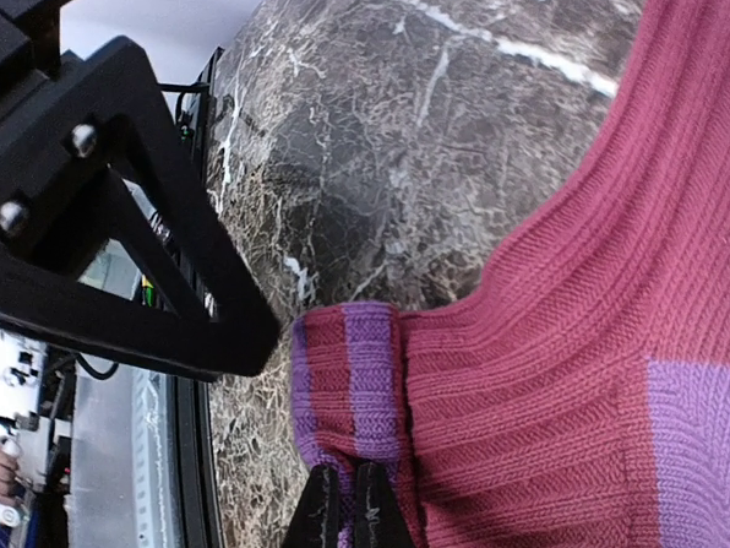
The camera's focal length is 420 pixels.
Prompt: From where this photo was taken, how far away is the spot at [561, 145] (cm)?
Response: around 9.4 centimetres

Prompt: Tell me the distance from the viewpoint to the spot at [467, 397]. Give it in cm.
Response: around 8.7 centimetres

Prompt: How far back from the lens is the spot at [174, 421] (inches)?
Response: around 8.6 inches

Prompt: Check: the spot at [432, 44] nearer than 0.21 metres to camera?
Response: yes

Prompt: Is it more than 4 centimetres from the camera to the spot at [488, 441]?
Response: yes

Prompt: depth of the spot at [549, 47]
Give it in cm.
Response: around 10.3 centimetres

